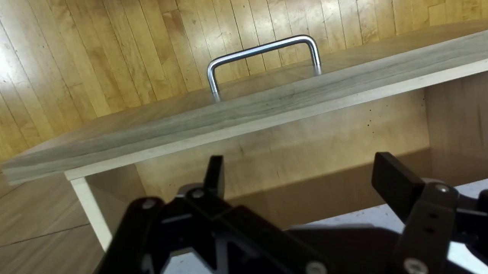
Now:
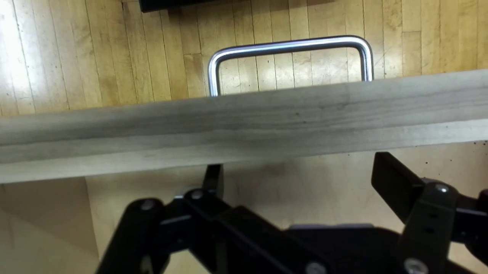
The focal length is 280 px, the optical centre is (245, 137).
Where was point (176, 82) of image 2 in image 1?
[160, 42]
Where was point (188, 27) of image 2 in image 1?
out of view
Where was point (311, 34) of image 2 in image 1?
out of view
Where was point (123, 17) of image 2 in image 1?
out of view
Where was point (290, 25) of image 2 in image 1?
out of view
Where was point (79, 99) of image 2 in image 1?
[73, 74]
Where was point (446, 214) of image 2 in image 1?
on the gripper
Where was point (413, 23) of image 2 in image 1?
out of view
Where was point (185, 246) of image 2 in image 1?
on the gripper
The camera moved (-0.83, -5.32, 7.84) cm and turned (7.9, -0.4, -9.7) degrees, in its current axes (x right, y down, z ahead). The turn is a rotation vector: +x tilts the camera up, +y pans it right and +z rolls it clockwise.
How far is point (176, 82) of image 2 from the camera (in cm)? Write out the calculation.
Same point in image 1: (160, 42)
Lens distortion: small
Without the rotation = (160, 42) rotated by (-7.9, 0.4, 9.7) degrees = (179, 71)
Shift in y = 71 - 82 = -11 px
Pixels from centre = 71 - 137 = -66 px
Depth = (focal length * move down - pixels from centre * move ahead) / shift = (280 * (-5.32) - (-66) * 7.84) / (-11) = (-1489.6 - (-517.44)) / (-11) = -972.16 / (-11) = 88.4 cm
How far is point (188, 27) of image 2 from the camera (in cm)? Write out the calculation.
Same point in image 1: out of view, so can't triangulate
Depth by eye ~ 88.1 cm
